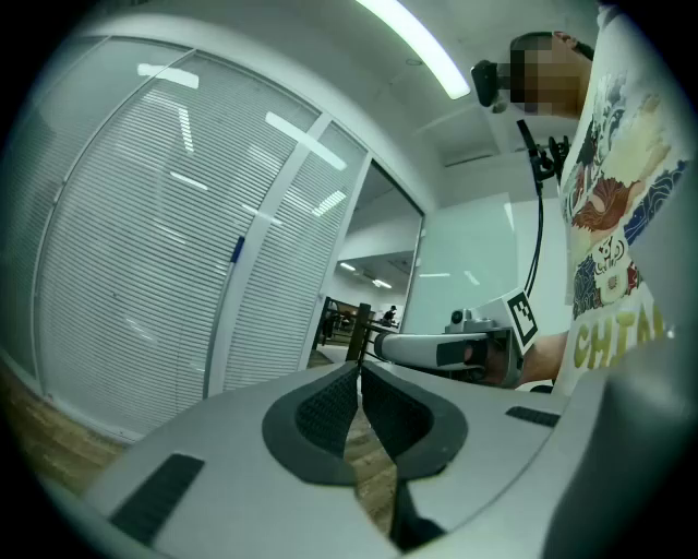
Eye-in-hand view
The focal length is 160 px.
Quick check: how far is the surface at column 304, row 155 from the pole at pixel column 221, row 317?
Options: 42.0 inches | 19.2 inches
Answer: 42.0 inches
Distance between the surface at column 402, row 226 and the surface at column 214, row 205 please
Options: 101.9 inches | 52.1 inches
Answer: 101.9 inches
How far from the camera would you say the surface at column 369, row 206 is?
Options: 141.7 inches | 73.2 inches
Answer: 141.7 inches
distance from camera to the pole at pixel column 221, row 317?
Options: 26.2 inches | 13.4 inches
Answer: 26.2 inches
